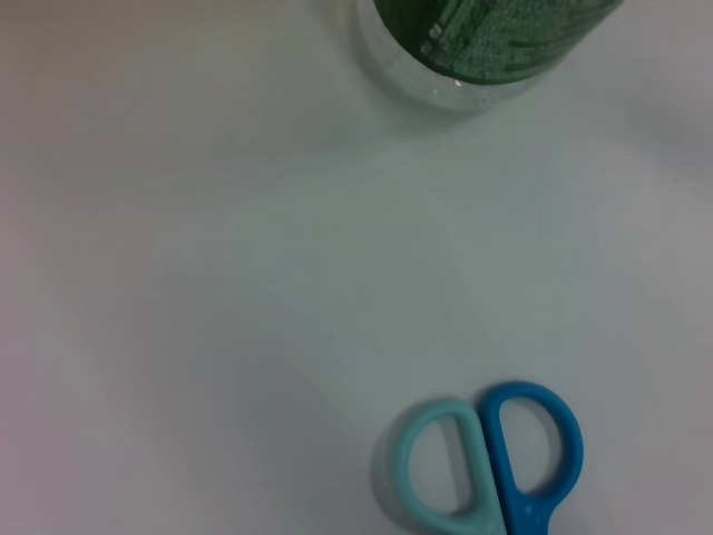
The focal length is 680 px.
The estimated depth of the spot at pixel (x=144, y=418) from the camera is 18 cm.
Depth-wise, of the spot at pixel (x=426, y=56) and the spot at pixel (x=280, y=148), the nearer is the spot at pixel (x=426, y=56).
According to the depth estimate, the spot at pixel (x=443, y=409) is 18 cm from the camera.
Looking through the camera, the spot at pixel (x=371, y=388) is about 18 cm away.
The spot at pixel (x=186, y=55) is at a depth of 19 cm.
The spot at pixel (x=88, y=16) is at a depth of 19 cm.
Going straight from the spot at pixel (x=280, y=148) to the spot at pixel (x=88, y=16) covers 6 cm.
